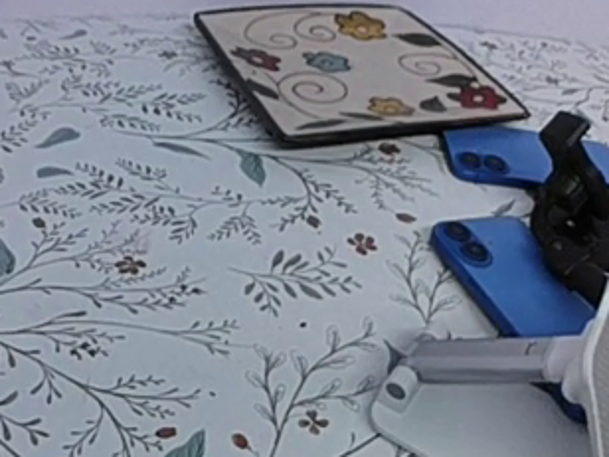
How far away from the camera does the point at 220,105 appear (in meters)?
0.476

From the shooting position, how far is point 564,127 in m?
0.369

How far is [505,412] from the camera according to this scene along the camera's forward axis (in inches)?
11.53

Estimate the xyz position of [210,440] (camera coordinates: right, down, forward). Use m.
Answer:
(-0.039, 0.087, 0.267)

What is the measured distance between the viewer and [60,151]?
41.1 centimetres

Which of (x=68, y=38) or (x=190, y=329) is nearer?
(x=190, y=329)

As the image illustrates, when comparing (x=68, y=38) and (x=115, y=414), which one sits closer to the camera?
(x=115, y=414)

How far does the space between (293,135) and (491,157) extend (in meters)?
0.139

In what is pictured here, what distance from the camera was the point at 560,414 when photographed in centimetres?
29.7

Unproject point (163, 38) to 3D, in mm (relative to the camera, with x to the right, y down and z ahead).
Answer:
(-119, -162, 552)

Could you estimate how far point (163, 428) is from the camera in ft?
0.879

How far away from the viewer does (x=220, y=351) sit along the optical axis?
0.304m

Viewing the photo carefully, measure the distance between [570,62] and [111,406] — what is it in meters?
0.574

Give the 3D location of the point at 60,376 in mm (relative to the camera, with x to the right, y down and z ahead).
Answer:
(-108, 65, 280)

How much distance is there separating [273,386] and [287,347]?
2.5 cm

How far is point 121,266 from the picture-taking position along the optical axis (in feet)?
1.110

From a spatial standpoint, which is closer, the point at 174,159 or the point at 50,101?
the point at 174,159

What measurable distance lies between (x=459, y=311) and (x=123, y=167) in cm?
21.7

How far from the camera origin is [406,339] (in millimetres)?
326

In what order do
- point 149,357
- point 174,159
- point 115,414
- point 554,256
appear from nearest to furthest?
1. point 115,414
2. point 149,357
3. point 554,256
4. point 174,159

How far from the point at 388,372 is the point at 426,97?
0.264m

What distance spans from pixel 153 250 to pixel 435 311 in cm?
15.2

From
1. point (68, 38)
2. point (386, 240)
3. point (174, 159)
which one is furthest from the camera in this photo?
point (68, 38)
